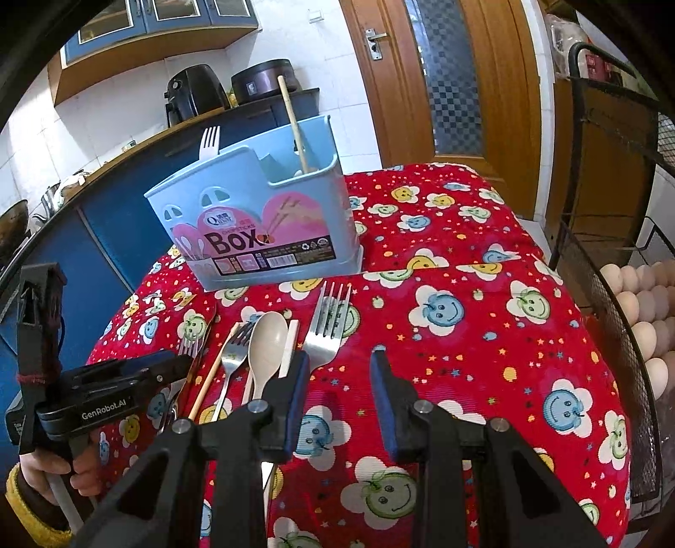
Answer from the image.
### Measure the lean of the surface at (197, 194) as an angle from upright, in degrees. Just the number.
1

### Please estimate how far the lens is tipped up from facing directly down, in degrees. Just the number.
53

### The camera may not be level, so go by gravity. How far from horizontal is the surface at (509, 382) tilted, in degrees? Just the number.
0

